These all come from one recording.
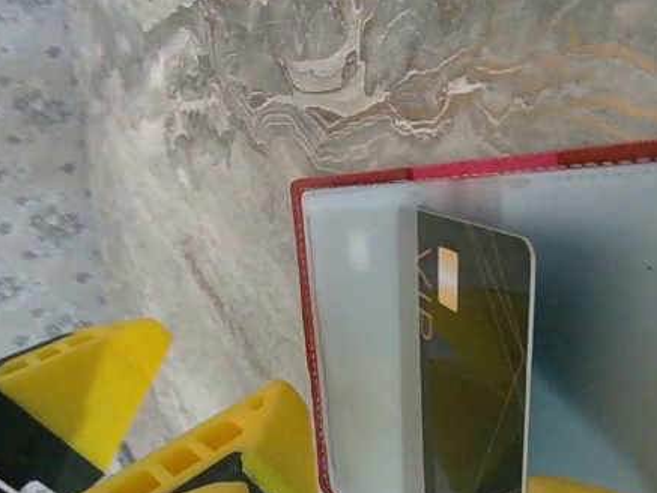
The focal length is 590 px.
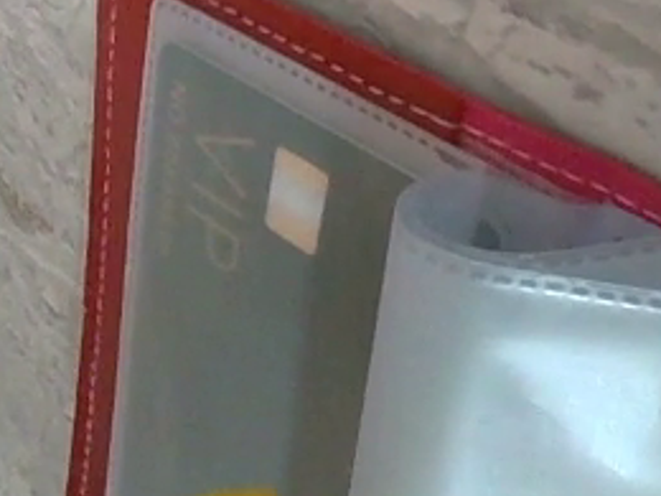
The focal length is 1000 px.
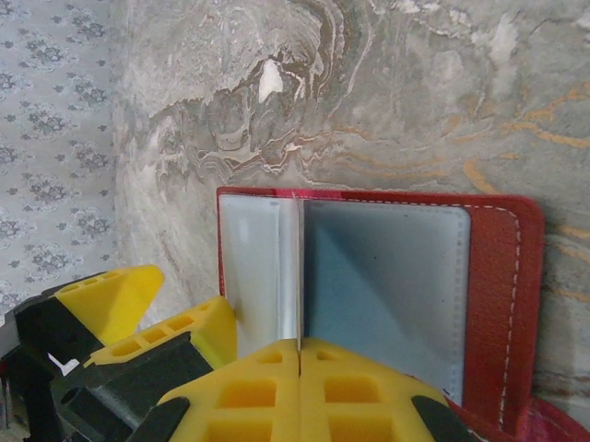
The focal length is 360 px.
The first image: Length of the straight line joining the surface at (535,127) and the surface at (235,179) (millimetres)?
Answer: 159
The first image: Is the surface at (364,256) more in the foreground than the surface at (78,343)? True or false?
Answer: True.
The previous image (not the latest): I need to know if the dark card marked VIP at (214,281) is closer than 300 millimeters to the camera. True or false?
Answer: True.
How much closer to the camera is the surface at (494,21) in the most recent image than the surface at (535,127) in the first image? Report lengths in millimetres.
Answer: 29
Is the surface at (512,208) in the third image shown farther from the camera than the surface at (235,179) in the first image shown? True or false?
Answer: False.
